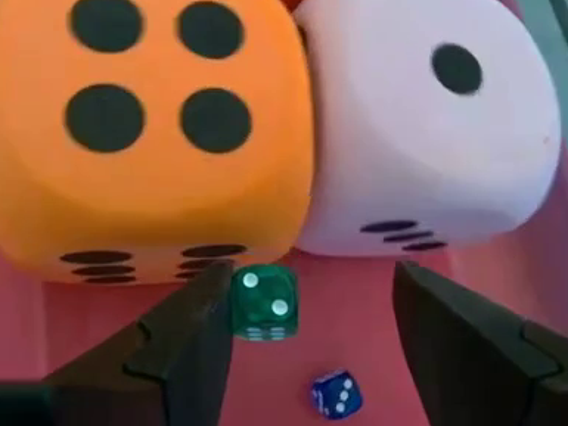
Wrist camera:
How far does the camera sit from the small green die at (266, 302) in centimetres? Answer: 10.2 centimeters
Say how far the small green die at (266, 302) is from the small blue die at (335, 394). Report lengths in centimetres. Answer: 9.0 centimeters
Any idea how wide the small blue die at (335, 394) is in centimetres? Answer: 1.8 centimeters
Checking: how far is the small blue die at (335, 394) from my camera right now in centimetres? Answer: 17.4 centimeters
